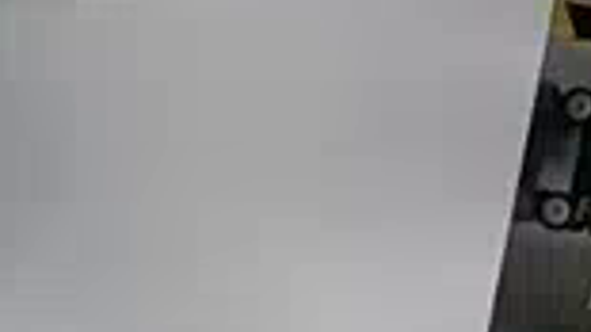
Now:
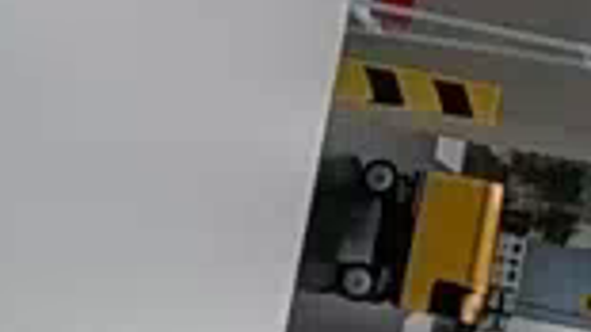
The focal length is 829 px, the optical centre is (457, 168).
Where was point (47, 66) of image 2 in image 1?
[250, 153]
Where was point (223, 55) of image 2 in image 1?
[425, 84]
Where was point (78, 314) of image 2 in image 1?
out of view
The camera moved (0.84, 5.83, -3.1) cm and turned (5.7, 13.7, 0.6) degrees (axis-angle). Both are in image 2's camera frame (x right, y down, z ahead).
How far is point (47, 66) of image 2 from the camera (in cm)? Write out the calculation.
In image 1: (250, 153)
Lens distortion: small
With the camera's turn undone = (250, 153) rotated by (-5.7, -13.7, -0.6) degrees = (20, 242)
Shift in y = 242 - 66 = 176 px
Pixels from centre = 242 - 168 = 74 px
Depth = (focal length × move down - pixels from centre × move ahead) / shift = (829 × 5.83 - 74 × (-3.1)) / 176 = (4833.07 - (-229.4)) / 176 = 5062.47 / 176 = 28.8 cm
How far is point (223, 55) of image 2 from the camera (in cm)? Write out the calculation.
In image 1: (425, 84)
Lens distortion: small
With the camera's turn undone = (425, 84) rotated by (-5.7, -13.7, -0.6) degrees = (221, 167)
Shift in y = 167 - 55 = 112 px
Pixels from centre = 167 - 168 = -1 px
Depth = (focal length × move down - pixels from centre × move ahead) / shift = (829 × 5.83 - (-1) × (-3.1)) / 112 = (4833.07 - 3.1) / 112 = 4829.97 / 112 = 43.1 cm
